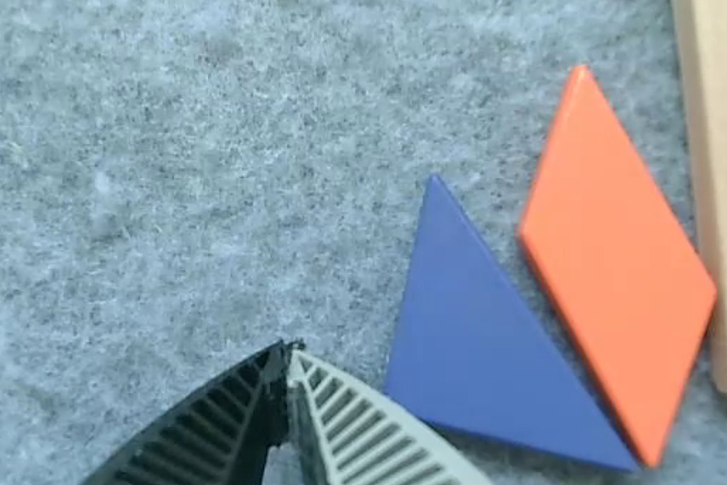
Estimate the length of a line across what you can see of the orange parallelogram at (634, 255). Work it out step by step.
Actual span: about 2.5 cm
Edge pixels: (554, 301), (682, 229)
Span in the image = sqrt((682 - 554)^2 + (301 - 229)^2) = 147 px
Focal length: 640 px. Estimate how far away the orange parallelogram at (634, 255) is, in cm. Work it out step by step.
Depth = focal length * actual span / span in the image = 640 * 2.5 / 147 = 10.9 cm
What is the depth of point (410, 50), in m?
0.13
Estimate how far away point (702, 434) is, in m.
0.12
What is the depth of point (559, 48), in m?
0.13
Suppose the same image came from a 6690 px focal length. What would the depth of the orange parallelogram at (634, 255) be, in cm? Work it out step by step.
Depth = focal length * actual span / span in the image = 6690 * 2.5 / 147 = 113.8 cm
